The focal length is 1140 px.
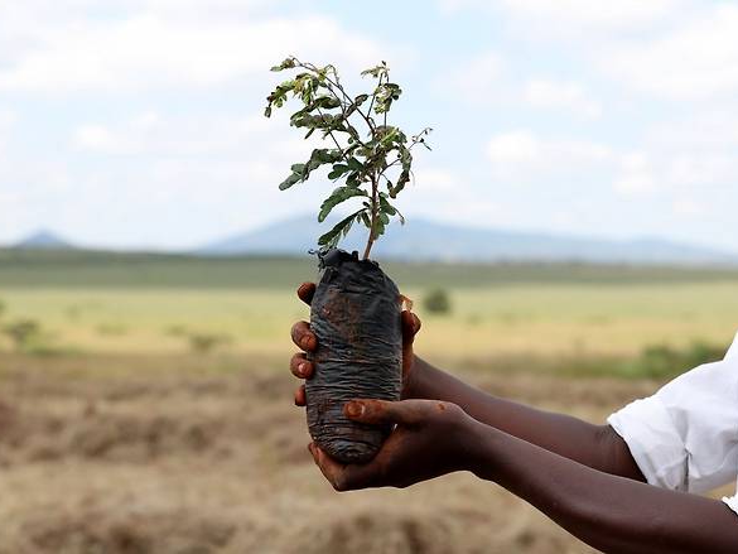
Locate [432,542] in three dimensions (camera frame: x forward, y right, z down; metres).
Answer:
(6.43, 0.36, 1.50)

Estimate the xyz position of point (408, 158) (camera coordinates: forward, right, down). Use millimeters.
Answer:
(2395, 82, -250)

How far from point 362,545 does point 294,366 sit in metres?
4.14

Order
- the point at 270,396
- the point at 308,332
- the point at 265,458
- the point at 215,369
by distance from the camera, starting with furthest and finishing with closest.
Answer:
1. the point at 215,369
2. the point at 270,396
3. the point at 265,458
4. the point at 308,332

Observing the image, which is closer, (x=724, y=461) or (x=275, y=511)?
(x=724, y=461)

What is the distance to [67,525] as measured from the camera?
6.61 meters

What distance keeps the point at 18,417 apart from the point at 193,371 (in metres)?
4.56

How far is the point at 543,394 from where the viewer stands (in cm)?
1325

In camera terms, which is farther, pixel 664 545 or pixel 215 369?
pixel 215 369

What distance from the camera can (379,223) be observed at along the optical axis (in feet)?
7.95

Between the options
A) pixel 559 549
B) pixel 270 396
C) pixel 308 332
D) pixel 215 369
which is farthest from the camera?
pixel 215 369

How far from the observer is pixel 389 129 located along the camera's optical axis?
2.40m

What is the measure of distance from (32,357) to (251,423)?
7949 millimetres

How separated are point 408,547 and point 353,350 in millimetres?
4212

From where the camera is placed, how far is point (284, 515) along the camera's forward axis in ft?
22.4

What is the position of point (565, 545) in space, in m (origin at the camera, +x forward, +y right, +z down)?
(6.38, 1.10, 1.51)

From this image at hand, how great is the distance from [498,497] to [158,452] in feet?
11.9

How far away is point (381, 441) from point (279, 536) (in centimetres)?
448

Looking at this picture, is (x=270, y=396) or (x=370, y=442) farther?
(x=270, y=396)

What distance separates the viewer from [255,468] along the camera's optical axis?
892 cm

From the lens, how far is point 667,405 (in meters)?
2.40

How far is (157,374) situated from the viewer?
1455 cm

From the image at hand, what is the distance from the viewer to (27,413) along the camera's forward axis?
35.2 feet
